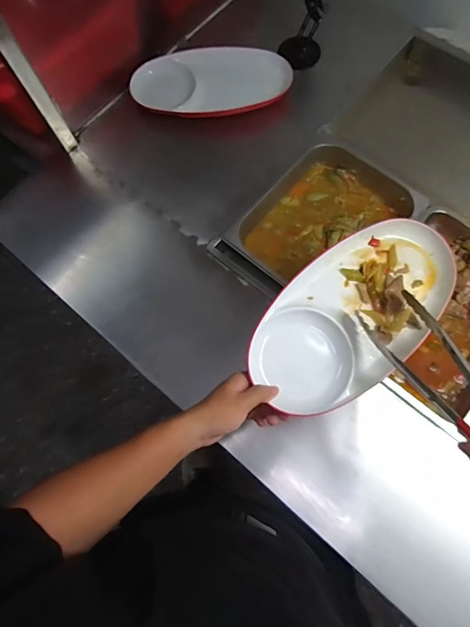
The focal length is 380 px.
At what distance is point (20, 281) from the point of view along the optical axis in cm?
151.3

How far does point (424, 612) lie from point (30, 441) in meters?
1.28

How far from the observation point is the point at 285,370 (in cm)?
51.3

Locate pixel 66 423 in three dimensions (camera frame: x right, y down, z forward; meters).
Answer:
(-0.615, 0.400, 1.392)

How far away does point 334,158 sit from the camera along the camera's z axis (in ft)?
2.57

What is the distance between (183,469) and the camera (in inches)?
50.21

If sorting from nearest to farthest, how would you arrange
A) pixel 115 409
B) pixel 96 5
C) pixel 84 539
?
pixel 84 539, pixel 96 5, pixel 115 409

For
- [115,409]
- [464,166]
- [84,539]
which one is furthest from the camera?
[115,409]

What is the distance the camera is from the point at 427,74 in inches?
34.98

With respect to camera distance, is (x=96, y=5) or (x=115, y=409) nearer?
(x=96, y=5)

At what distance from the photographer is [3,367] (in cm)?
145.2

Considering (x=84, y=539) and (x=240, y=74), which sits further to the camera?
(x=240, y=74)

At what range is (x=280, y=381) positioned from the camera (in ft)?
1.67

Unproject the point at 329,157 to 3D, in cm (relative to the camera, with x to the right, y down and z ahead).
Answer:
(19.5, -32.1, 78.5)

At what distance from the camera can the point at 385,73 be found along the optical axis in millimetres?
890

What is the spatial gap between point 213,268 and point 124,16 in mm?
565

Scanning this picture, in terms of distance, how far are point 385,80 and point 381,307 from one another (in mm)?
658

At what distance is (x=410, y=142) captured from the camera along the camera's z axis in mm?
851

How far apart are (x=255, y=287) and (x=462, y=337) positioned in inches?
14.88

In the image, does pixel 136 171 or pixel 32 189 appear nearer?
pixel 136 171

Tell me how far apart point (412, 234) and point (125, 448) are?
0.49 metres

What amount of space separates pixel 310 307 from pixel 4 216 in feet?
2.53

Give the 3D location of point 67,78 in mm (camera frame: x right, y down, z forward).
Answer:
(-336, -472, 763)
